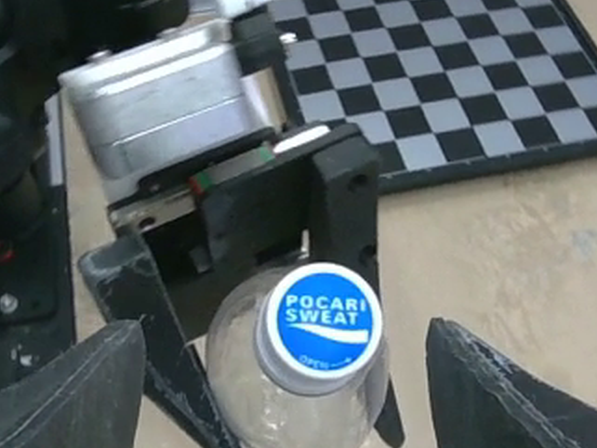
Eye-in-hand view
width across the blue cap	3 cm.
the bottle at pixel (x=298, y=370) camera distance	18 cm.
